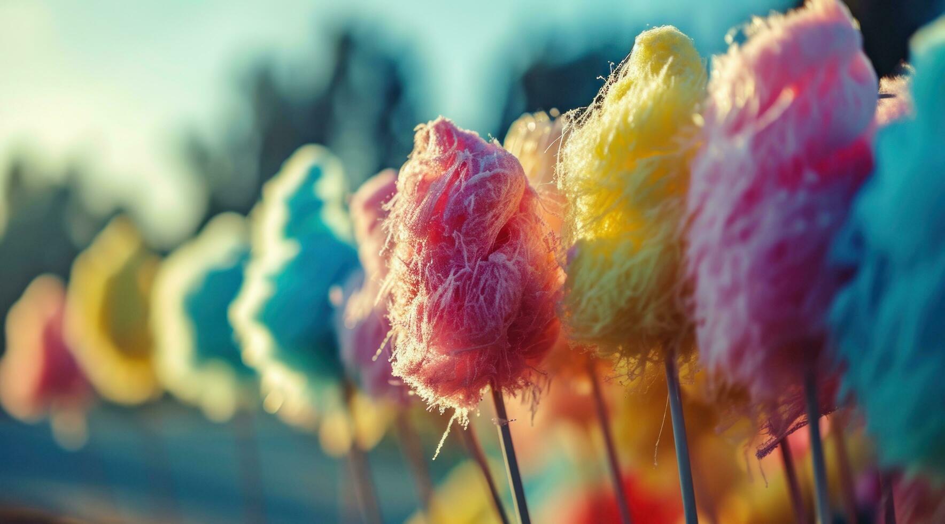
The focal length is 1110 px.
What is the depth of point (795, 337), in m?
0.72
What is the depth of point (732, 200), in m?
0.72
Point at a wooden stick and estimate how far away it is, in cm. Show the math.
Pixel: (681, 441)
Opposite edges: (670, 354), (691, 522)
Size in pixels = √((691 - 670)² + (522 - 354)²) = 169 px
Physical size ≈ 13.0 cm
Depth = focal length · physical size / size in pixels = 1110 · 13.0 / 169 = 85.4 cm
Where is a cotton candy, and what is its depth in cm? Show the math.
Pixel: (631, 201)
Opposite edges: (614, 352), (654, 28)
Size in pixels = √((654 - 614)² + (352 - 28)²) = 326 px
Physical size ≈ 24.0 cm
Depth = focal length · physical size / size in pixels = 1110 · 24.0 / 326 = 81.7 cm
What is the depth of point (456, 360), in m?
0.88
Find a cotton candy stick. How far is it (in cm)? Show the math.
Pixel: (792, 482)
Opposite edges: (782, 440), (802, 522)
Size in pixels = √((802 - 782)² + (522 - 440)²) = 84 px
Physical size ≈ 6.8 cm
Depth = focal length · physical size / size in pixels = 1110 · 6.8 / 84 = 89.9 cm
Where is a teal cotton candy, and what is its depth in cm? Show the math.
Pixel: (296, 285)
Opposite edges: (288, 421), (307, 147)
Size in pixels = √((307 - 288)² + (421 - 147)²) = 275 px
Physical size ≈ 30.6 cm
Depth = focal length · physical size / size in pixels = 1110 · 30.6 / 275 = 123.5 cm
